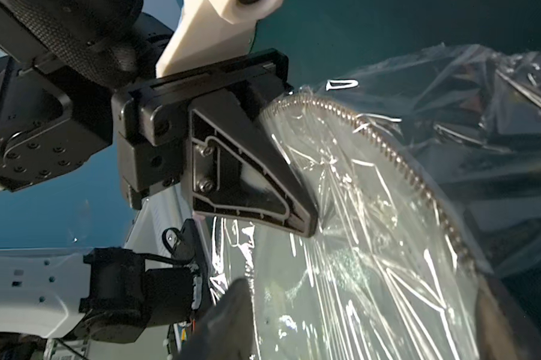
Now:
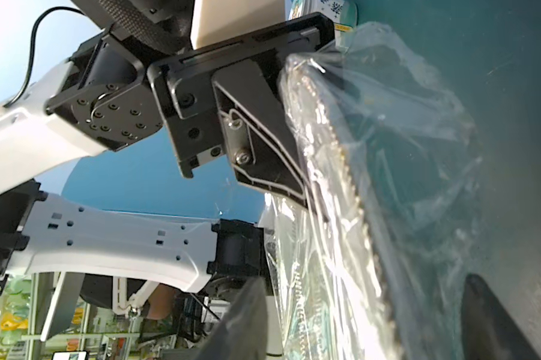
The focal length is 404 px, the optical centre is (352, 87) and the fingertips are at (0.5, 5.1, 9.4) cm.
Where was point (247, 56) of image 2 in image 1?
[222, 86]
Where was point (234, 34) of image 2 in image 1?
[198, 64]
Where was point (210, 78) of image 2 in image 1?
[187, 106]
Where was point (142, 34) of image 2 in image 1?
[81, 65]
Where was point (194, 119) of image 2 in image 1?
[163, 146]
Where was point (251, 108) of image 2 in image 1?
[234, 135]
